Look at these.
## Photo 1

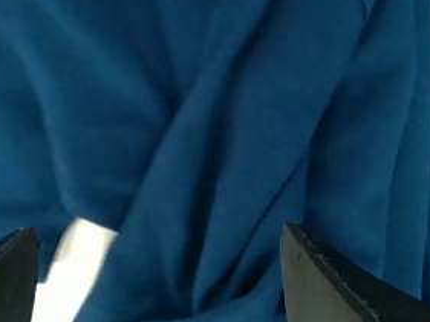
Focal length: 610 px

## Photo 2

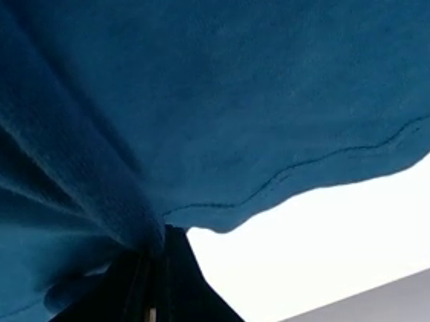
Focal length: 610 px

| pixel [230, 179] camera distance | 19 centimetres |
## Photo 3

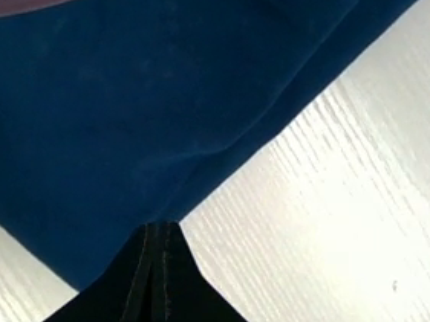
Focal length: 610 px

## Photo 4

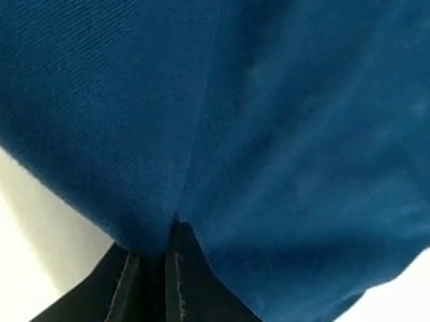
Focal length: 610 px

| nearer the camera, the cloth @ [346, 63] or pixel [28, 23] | pixel [28, 23] |
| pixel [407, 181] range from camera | 22 centimetres |
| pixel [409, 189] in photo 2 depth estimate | 29 centimetres |
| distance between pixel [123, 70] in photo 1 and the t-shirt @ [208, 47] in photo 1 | 4 centimetres |
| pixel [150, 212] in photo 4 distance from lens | 13 centimetres |
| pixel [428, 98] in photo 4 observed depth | 22 centimetres |
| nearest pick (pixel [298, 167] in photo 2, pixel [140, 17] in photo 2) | pixel [140, 17] in photo 2 |
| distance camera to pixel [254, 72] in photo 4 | 18 centimetres |
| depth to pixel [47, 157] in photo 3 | 28 centimetres |
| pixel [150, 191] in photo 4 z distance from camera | 13 centimetres |
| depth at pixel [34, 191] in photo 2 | 13 centimetres |
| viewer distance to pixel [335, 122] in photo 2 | 18 centimetres |
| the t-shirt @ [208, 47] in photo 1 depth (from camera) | 20 centimetres |
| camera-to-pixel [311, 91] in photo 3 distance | 29 centimetres |
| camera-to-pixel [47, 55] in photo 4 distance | 12 centimetres |
